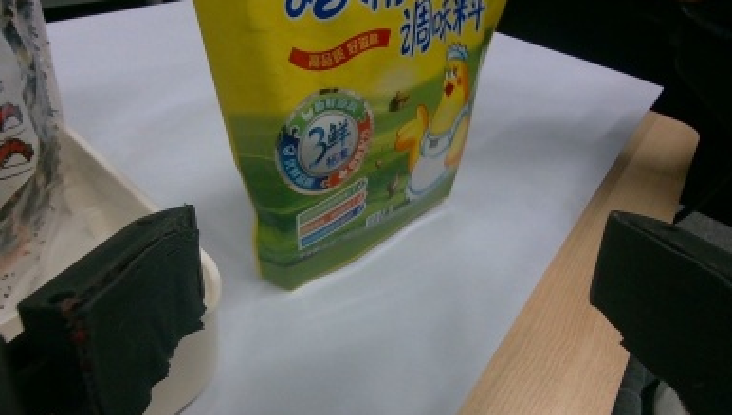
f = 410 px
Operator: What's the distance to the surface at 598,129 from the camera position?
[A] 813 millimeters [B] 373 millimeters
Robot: [B]
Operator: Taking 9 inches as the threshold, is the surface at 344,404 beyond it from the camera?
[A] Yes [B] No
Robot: [B]
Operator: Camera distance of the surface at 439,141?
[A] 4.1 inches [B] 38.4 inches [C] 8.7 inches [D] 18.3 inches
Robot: [C]
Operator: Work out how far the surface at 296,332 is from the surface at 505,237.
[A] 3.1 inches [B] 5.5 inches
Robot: [B]
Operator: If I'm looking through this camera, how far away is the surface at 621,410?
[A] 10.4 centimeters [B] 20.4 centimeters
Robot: [B]
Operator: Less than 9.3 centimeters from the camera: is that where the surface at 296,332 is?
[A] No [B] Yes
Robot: [A]
